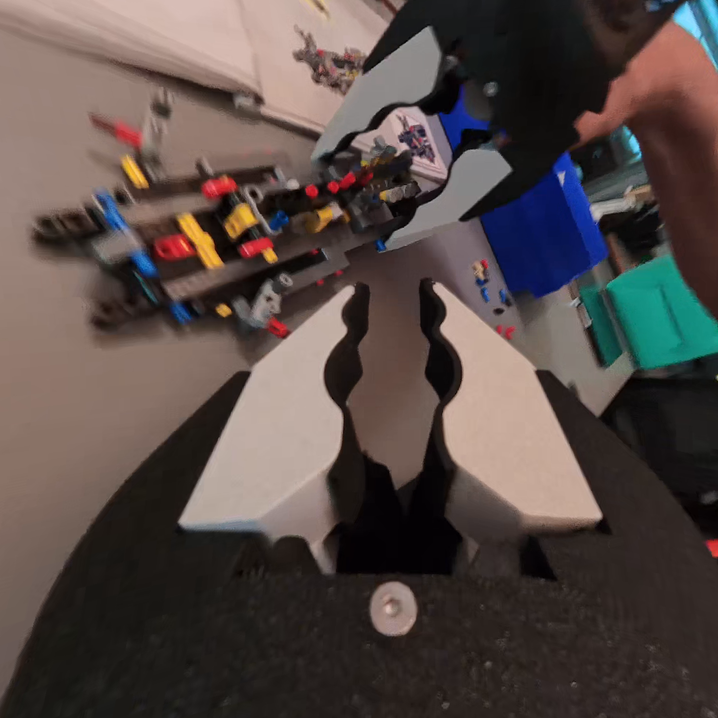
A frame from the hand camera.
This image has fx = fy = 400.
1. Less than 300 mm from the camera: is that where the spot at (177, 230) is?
Yes
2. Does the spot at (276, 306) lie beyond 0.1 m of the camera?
Yes
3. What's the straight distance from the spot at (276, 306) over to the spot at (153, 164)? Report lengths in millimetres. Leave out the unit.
78
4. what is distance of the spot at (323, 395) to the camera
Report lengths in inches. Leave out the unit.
3.5
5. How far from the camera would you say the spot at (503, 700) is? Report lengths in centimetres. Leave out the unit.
4.3
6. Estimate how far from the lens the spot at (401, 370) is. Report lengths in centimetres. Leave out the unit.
27.0
